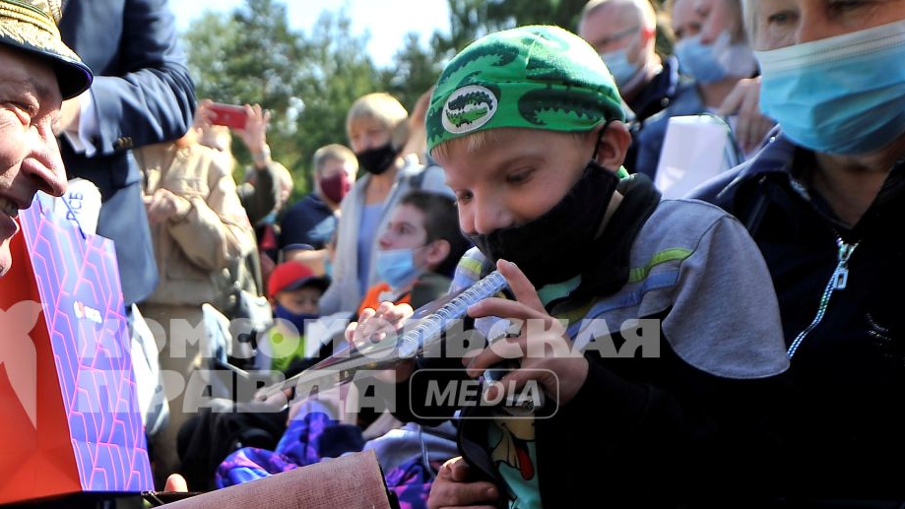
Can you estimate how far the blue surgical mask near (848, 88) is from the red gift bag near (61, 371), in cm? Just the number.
72.1
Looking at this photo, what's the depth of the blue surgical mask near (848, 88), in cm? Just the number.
92.5
